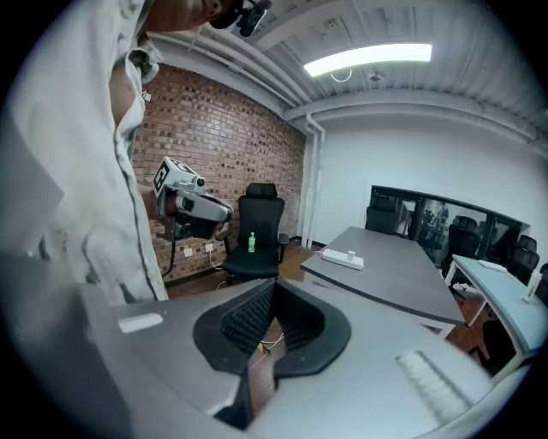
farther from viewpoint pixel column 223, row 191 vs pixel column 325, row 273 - pixel column 223, row 191
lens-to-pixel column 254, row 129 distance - 5 feet
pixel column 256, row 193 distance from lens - 4 feet
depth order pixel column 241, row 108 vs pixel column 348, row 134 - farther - pixel column 348, row 134
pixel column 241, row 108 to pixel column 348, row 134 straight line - 6 feet
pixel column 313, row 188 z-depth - 7 feet
